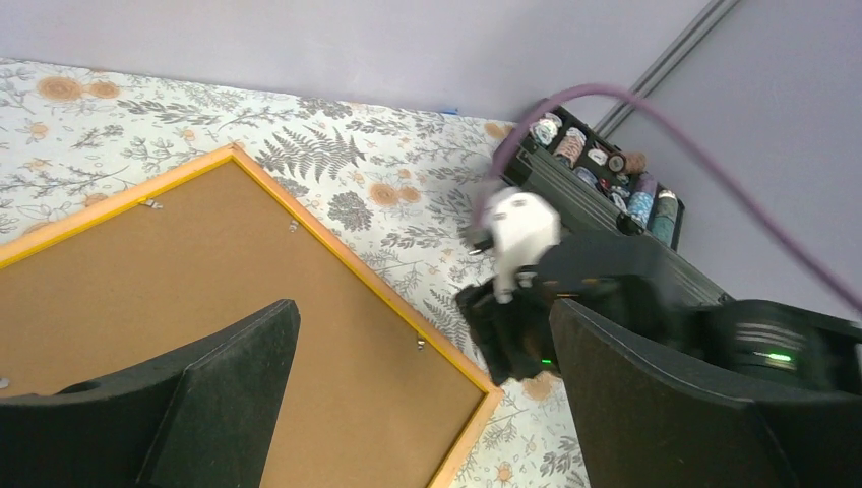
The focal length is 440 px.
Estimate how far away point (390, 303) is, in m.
0.506
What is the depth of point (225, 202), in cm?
49.7
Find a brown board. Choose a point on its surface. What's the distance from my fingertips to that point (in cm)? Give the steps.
Where the fingertips would meet: at (426, 304), depth: about 14.9 cm
Brown board: at (121, 289), depth: about 40.6 cm
Ahead = object depth - fingertip depth = 40.6 - 14.9 = 25.7 cm
Right of the fingertips: about -29.1 cm
Down from the fingertips: about 1.9 cm
Straight-line distance = sqrt(ahead^2 + right^2 + down^2) = sqrt(25.7^2 + (-29.1)^2 + 1.9^2) = 38.9 cm
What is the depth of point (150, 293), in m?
0.414
